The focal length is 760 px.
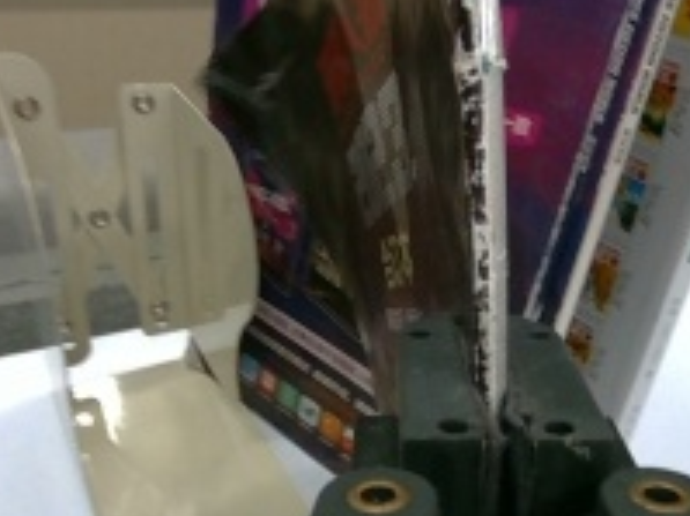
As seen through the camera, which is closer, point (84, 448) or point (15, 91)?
point (15, 91)

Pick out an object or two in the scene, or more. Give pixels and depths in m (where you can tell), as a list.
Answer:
- magazine [407, 133]
- pale L-shaped plate [140, 237]: 0.386 m

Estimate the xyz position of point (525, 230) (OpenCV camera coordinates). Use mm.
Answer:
(63, -9, 259)

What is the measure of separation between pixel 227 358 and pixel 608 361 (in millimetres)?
196

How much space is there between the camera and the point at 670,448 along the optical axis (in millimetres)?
388

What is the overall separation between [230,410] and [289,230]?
10.6cm

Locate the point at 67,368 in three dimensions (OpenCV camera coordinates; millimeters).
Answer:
(-143, 59, 402)

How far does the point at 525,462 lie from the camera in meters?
0.078

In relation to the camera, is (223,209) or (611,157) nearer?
(611,157)

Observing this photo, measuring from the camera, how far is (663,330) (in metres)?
0.285

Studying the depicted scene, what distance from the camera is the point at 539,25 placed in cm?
24.4

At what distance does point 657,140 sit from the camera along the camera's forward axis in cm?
26.4

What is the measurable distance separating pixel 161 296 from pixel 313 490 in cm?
13.3

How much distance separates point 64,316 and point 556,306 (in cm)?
24.9

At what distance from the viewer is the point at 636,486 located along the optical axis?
0.225 feet

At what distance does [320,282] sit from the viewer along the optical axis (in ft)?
1.124

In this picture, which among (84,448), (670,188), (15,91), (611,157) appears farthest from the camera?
(84,448)

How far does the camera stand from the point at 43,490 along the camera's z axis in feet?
1.121
